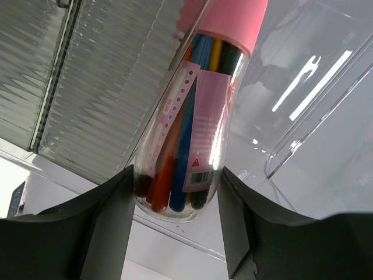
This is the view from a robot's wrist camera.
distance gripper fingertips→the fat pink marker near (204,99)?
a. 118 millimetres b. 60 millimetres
b.

